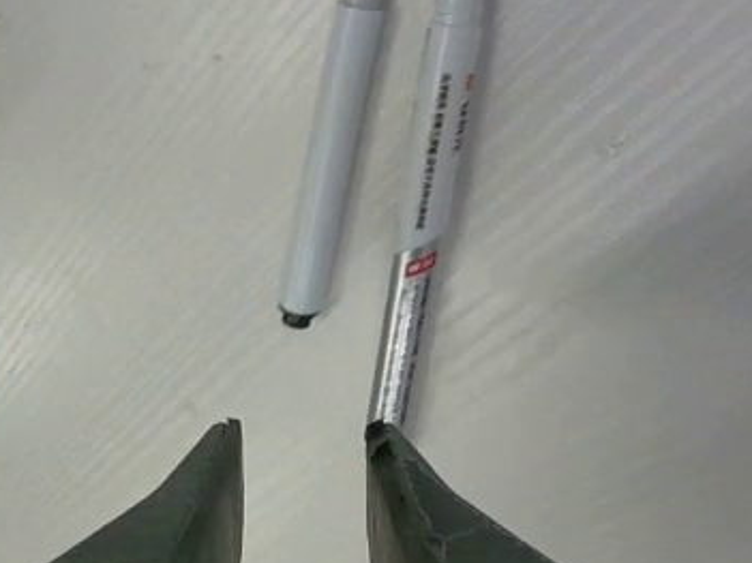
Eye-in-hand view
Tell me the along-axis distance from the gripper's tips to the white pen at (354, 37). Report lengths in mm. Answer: 65 millimeters
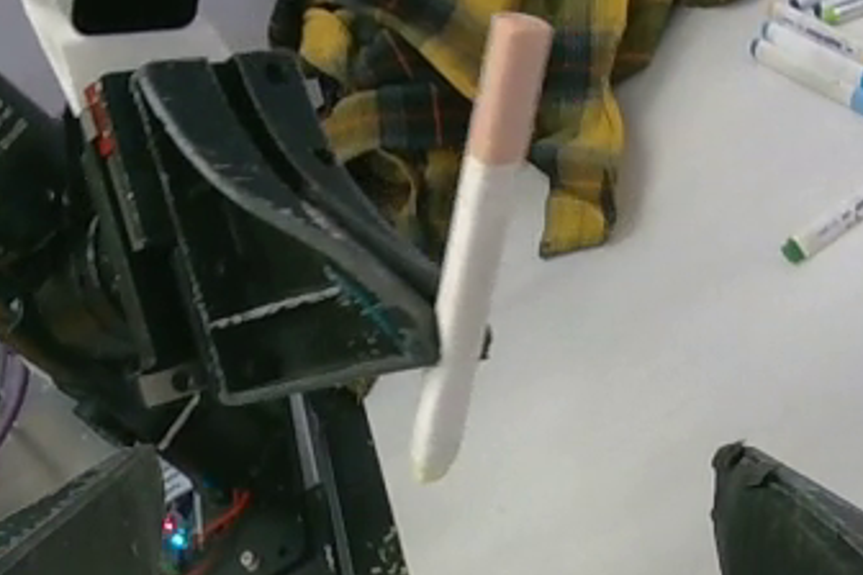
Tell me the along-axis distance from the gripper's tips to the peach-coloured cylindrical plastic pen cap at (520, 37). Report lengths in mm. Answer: 93 millimeters
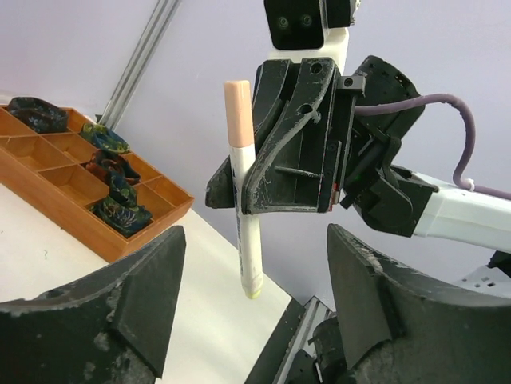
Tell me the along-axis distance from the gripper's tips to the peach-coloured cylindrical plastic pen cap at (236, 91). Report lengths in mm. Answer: 44 millimeters
